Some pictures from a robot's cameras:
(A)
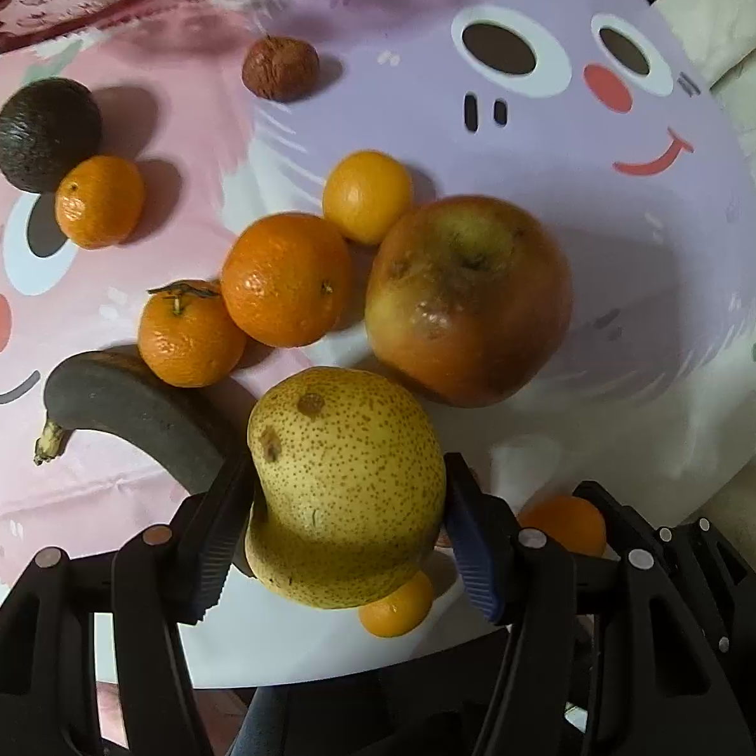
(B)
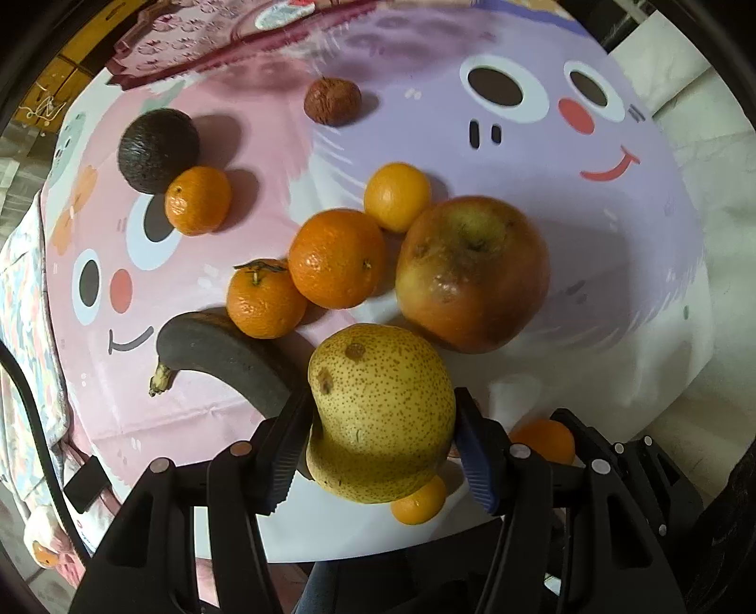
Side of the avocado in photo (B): left.
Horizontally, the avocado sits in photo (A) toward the left.
